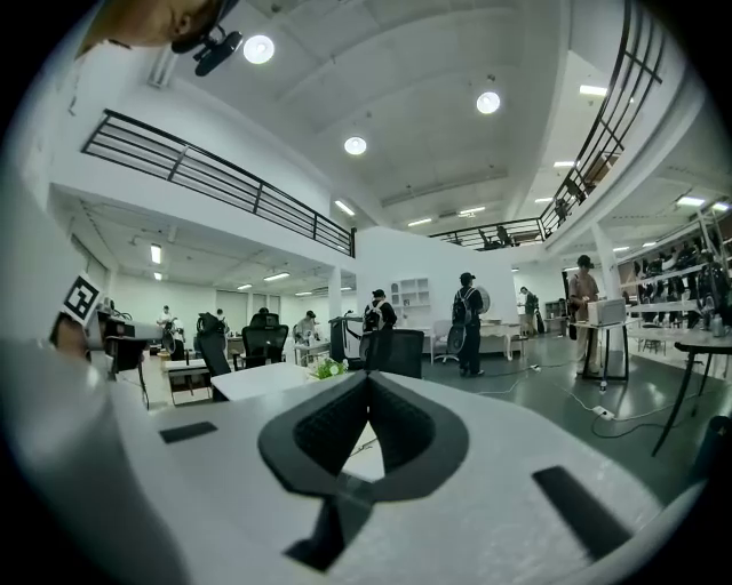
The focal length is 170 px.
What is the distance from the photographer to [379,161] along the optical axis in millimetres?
4942

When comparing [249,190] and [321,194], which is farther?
[321,194]

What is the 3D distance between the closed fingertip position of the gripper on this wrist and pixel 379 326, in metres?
2.636

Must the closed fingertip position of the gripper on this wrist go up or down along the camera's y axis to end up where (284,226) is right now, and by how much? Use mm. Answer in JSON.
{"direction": "up", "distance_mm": 1256}

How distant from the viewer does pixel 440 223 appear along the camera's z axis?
7.534 metres

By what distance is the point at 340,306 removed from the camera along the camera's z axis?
424.1cm

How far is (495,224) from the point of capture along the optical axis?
472.9 centimetres

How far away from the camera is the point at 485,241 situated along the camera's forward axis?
5026mm

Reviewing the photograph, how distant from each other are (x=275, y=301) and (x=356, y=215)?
4.773 meters

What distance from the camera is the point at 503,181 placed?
4.728m

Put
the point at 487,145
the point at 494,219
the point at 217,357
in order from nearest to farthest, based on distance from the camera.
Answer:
1. the point at 217,357
2. the point at 487,145
3. the point at 494,219

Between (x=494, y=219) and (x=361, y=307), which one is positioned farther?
(x=494, y=219)

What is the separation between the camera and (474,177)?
512.4cm

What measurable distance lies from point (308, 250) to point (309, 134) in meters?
3.415

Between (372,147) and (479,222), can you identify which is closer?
(372,147)

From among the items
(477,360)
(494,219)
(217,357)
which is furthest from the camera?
(494,219)

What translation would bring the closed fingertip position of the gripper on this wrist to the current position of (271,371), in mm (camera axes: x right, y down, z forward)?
(-668, 555, 944)

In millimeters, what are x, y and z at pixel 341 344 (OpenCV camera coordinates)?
(-529, 1209, 3427)

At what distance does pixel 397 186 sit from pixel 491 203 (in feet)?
13.482

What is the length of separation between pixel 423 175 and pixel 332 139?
3.387 m

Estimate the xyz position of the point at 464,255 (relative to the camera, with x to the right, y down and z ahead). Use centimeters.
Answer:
(226.9, -71.8, 363.1)

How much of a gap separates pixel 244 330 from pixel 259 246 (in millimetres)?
1870

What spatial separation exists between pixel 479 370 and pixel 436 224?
6.977 m

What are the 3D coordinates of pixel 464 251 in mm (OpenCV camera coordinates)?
(2282, -802, 3643)

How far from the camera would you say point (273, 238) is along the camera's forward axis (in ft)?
9.473

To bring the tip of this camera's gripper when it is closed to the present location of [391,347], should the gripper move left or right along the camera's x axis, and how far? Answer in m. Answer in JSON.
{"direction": "right", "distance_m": 0.207}

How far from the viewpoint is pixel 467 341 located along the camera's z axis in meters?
2.381
